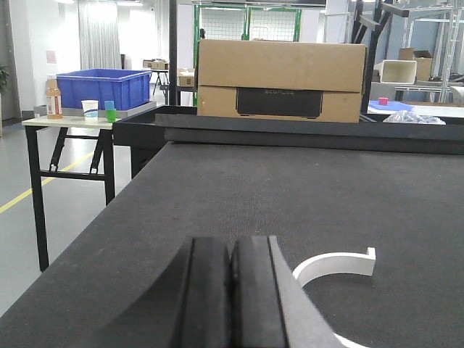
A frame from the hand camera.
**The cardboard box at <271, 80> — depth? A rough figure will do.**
101 cm.

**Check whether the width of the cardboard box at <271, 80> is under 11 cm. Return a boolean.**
False

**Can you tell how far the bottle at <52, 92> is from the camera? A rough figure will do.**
151 cm.

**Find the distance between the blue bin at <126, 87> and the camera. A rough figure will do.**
164 cm.

